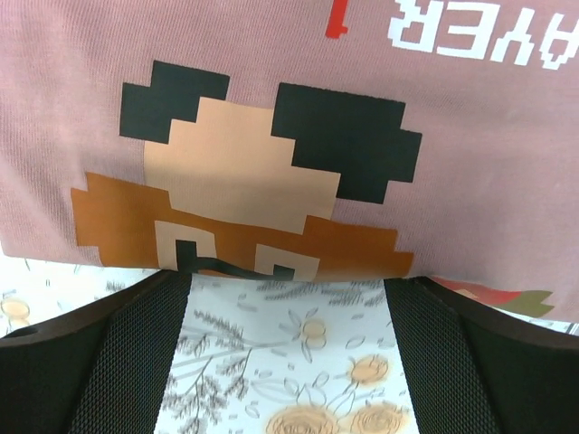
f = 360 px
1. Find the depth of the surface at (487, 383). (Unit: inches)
Somewhere near 2.8 in.
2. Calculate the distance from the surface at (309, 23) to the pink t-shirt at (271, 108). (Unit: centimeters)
Somewhere around 2.7 cm.
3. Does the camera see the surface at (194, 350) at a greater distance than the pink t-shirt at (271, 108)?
yep
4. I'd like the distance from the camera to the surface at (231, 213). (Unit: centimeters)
It's 12.2 cm away.
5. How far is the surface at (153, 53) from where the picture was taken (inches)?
It's 4.2 in away.
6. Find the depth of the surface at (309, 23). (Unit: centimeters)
10.5 cm.
